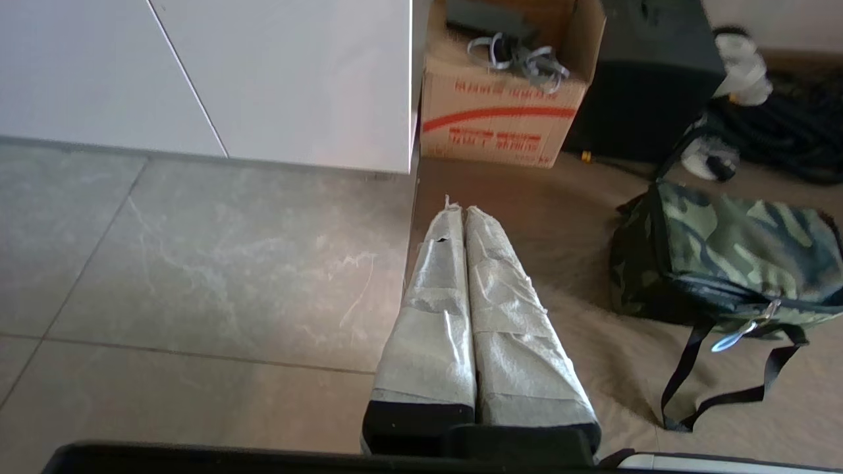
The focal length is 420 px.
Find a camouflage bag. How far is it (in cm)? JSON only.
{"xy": [727, 262], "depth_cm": 67.1}
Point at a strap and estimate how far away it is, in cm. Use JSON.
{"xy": [751, 395], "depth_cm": 71.6}
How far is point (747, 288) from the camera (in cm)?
65.5
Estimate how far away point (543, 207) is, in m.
0.94
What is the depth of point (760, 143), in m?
1.00
